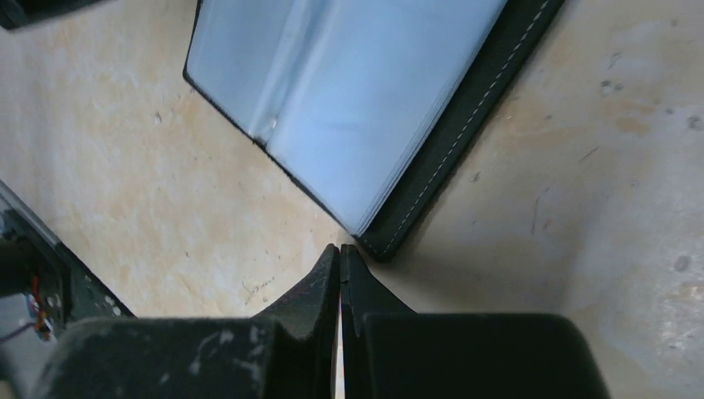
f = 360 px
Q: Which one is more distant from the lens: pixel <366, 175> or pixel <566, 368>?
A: Pixel <366, 175>
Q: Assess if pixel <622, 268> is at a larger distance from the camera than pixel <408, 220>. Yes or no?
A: No
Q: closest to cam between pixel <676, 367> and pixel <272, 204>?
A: Pixel <676, 367>
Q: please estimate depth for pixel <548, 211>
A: About 108mm
